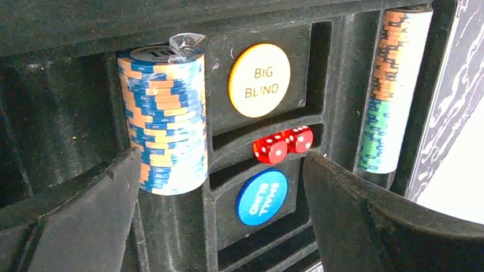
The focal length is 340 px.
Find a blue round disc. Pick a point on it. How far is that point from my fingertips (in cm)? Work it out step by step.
Where the fingertips would meet: pixel (220, 159), depth: about 14.9 cm
Blue round disc: pixel (262, 194), depth: about 26.3 cm
Ahead = object depth - fingertip depth = 26.3 - 14.9 = 11.4 cm
Right of the fingertips: about 3.1 cm
Down from the fingertips: about 4.1 cm
Distance = sqrt(ahead^2 + right^2 + down^2) = sqrt(11.4^2 + 3.1^2 + 4.1^2) = 12.5 cm
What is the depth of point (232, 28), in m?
0.160
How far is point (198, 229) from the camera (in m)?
0.226
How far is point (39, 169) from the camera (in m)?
0.160
